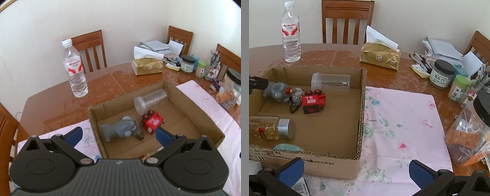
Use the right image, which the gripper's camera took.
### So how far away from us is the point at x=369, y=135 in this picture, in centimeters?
33.0cm

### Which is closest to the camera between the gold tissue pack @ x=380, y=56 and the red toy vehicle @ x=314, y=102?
the red toy vehicle

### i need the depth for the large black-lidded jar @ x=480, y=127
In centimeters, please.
24.5cm

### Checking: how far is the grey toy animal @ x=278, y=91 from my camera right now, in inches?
12.6in

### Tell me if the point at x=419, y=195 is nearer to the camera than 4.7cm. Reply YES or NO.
NO

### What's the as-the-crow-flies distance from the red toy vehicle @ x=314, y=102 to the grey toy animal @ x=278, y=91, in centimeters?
8.9cm

